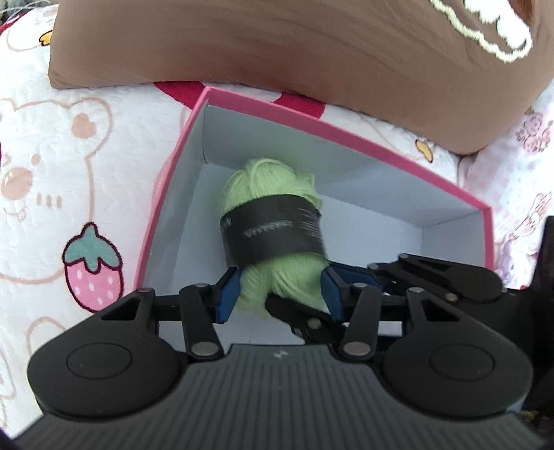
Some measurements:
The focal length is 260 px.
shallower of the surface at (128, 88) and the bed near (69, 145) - The bed near (69, 145)
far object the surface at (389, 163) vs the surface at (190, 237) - The surface at (190, 237)
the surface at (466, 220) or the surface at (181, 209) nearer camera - The surface at (181, 209)
